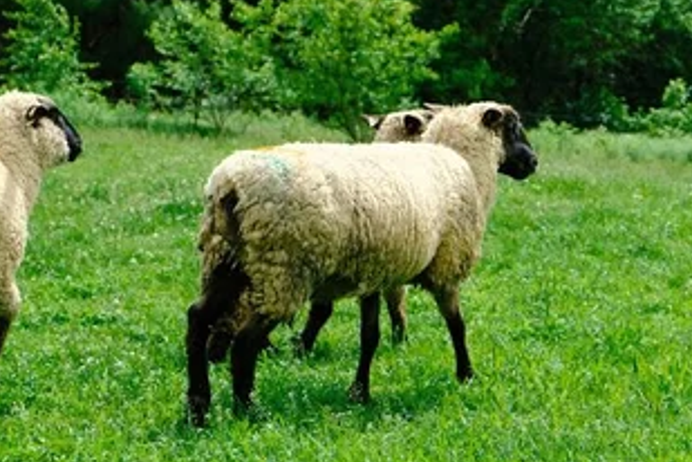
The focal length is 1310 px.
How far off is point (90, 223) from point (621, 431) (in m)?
8.91

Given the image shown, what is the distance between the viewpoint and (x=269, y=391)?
8.03 metres

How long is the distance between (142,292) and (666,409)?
5.41 meters

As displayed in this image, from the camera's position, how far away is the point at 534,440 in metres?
6.45

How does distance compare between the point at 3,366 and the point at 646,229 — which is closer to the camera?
the point at 3,366

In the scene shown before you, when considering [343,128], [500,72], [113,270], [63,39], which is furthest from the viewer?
[500,72]

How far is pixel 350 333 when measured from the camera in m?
10.1

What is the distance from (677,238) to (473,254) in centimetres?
655

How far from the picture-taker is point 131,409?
7.44m

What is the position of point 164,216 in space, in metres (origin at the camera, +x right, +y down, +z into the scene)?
(-2.03, -0.17, 14.77)

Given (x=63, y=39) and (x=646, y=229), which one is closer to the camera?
(x=646, y=229)

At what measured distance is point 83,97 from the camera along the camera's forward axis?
31.2m

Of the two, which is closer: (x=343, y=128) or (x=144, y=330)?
(x=144, y=330)

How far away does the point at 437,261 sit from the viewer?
333 inches

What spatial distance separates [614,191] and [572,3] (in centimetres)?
2433

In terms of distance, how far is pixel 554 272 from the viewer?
12474 millimetres

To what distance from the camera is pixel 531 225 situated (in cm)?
1513

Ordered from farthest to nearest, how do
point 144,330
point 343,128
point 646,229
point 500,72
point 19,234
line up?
point 500,72 > point 343,128 > point 646,229 > point 144,330 > point 19,234

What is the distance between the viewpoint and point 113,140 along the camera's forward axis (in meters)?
25.0

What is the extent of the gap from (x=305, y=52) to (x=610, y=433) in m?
20.7

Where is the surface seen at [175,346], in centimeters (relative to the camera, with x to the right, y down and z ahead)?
(-120, 81, 933)

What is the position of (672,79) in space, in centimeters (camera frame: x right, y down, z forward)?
(1121, -518, 4437)

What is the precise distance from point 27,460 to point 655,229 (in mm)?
10347
